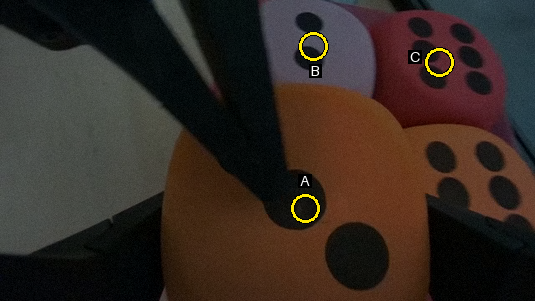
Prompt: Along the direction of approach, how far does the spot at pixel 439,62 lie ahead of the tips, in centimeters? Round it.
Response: 7 centimeters

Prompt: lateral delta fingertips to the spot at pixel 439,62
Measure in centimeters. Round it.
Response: 9 centimeters right

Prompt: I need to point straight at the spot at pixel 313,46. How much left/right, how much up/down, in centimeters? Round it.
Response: 2 centimeters right, 6 centimeters up

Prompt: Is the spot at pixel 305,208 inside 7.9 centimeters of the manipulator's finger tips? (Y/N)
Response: Y

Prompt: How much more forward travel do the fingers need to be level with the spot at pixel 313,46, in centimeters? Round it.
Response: 6 centimeters

